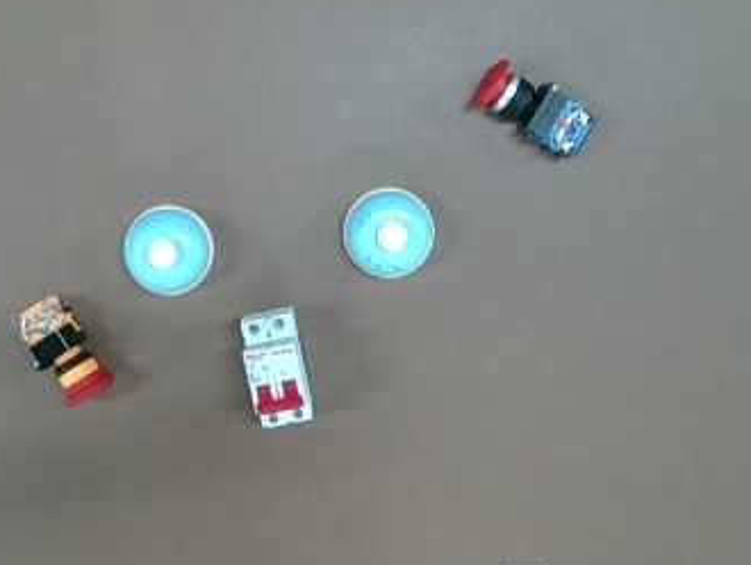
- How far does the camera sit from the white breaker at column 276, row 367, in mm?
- 586 mm from the camera.
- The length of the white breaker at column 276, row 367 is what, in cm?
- Roughly 7.7 cm.
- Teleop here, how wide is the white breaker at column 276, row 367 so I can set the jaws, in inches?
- Maybe 1.7 in.
